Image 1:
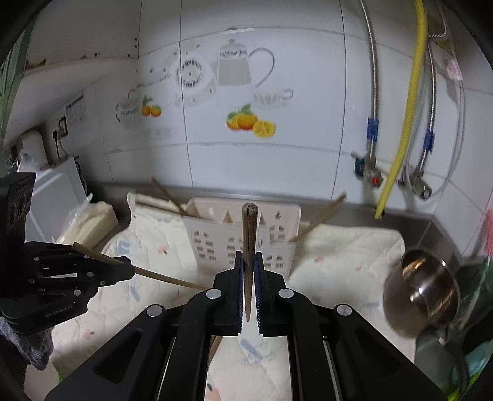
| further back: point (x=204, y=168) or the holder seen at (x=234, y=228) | Point (x=204, y=168) |
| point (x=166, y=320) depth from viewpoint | 2.5 inches |
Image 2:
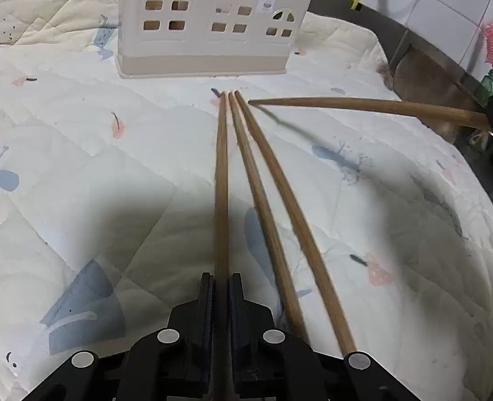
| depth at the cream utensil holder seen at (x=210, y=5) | 7.8 inches |
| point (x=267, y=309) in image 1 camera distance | 2.9 inches |
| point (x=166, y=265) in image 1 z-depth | 15.3 inches |
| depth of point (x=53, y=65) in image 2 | 8.4 inches |
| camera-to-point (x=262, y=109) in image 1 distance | 12.9 inches |
